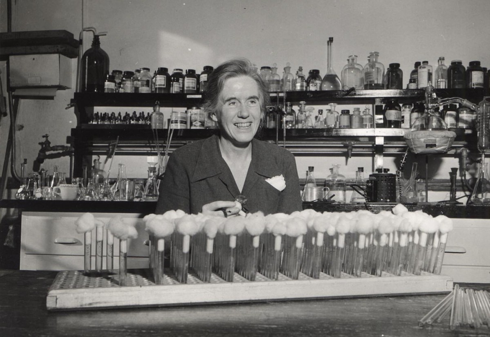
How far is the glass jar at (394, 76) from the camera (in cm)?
305.9
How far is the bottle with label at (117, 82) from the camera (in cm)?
327.3
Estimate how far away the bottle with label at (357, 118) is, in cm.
304.7
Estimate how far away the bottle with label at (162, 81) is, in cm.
318.0
